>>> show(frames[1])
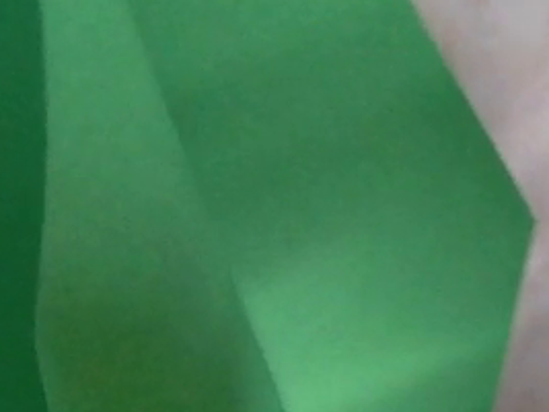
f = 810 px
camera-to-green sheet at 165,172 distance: 11 cm
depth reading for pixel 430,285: 14 cm
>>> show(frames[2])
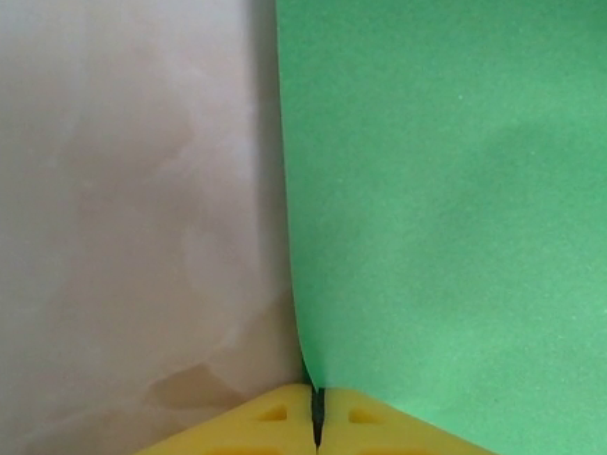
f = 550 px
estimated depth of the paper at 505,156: 9 cm
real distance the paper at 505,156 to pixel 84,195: 6 cm
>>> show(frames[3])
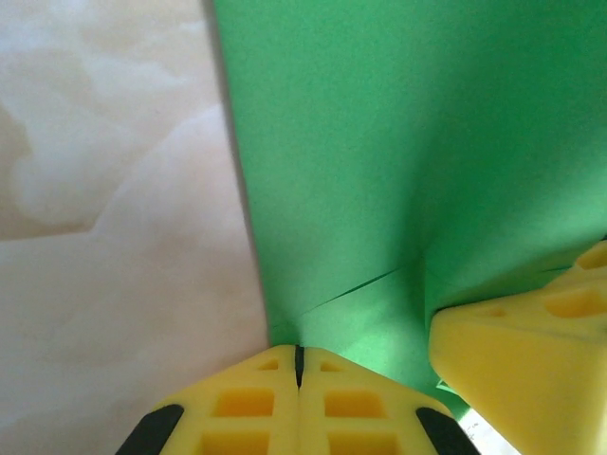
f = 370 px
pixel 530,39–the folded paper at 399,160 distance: 4 cm
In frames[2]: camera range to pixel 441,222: 9 cm
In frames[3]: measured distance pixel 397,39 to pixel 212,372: 8 cm
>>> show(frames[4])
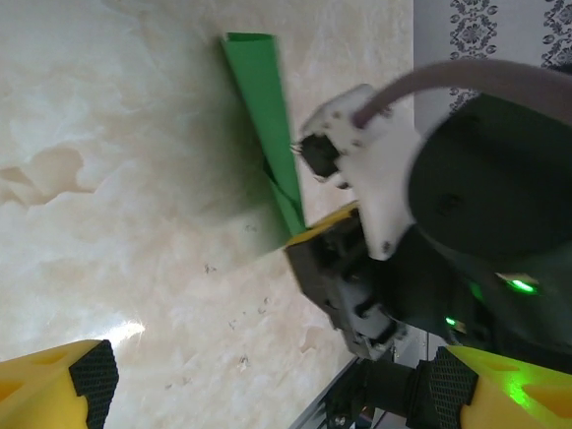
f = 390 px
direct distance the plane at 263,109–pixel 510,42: 56 cm
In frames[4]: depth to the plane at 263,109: 26 cm
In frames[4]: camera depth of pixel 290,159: 27 cm
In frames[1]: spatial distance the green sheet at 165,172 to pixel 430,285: 5 cm
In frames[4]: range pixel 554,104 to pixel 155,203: 22 cm
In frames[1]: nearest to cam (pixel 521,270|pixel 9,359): pixel 9,359
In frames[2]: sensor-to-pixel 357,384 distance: 9 cm
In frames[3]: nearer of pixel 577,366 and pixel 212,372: pixel 577,366
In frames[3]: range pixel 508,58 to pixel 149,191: 8 cm
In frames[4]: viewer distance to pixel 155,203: 24 cm
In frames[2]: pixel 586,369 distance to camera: 12 cm
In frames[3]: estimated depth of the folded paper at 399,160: 9 cm
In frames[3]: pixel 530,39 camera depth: 8 cm
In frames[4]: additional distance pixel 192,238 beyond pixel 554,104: 19 cm
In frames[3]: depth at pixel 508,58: 8 cm
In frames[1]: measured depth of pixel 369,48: 12 cm
